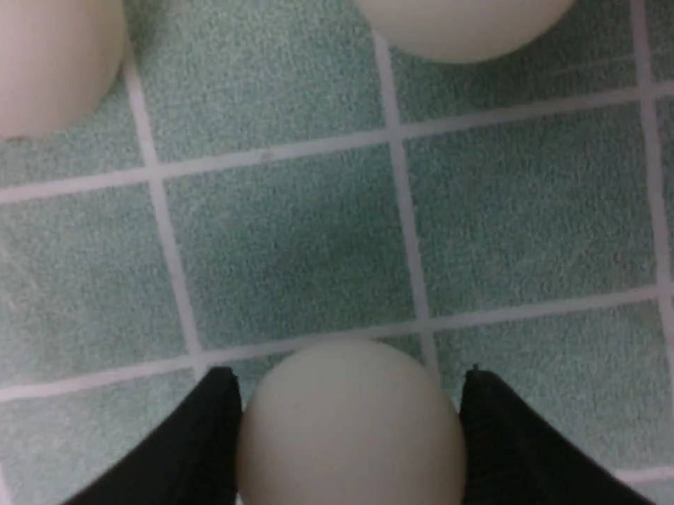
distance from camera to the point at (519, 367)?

about 12.9 centimetres

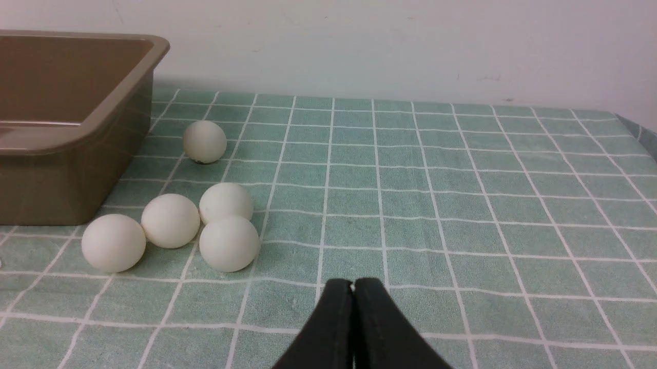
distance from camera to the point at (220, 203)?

about 34.6 centimetres

